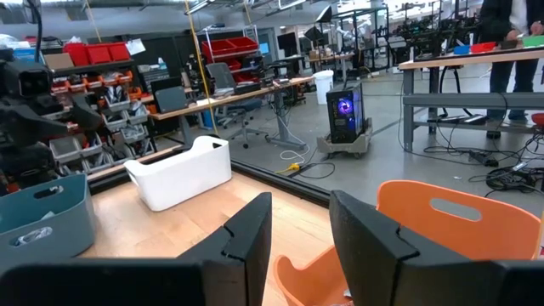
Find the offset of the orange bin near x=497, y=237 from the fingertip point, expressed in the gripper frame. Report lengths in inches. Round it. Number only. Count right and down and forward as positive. [+8, +4, +4]
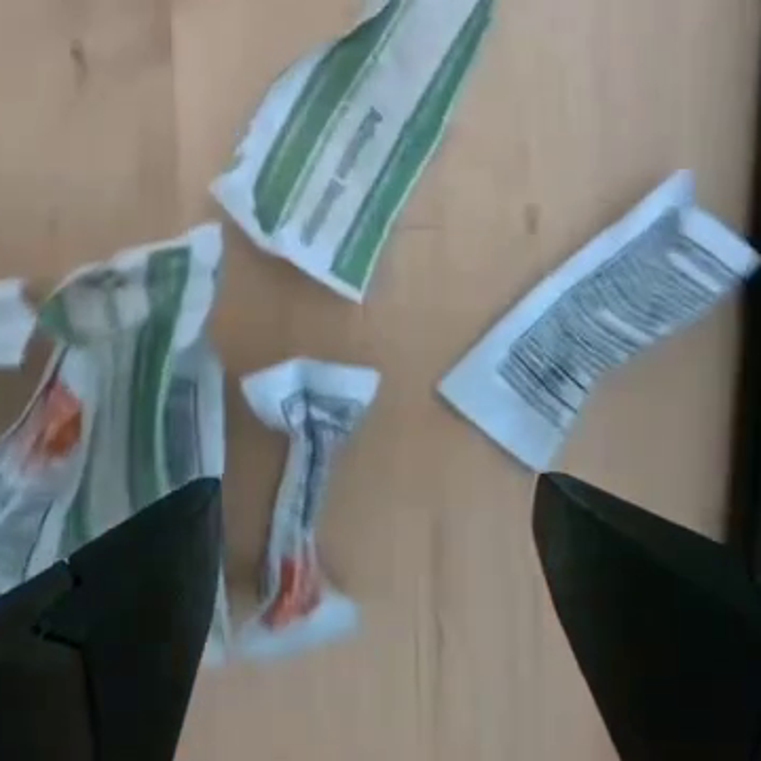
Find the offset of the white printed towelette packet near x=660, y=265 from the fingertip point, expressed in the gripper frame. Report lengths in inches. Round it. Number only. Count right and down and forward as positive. [+2, -1, +1]
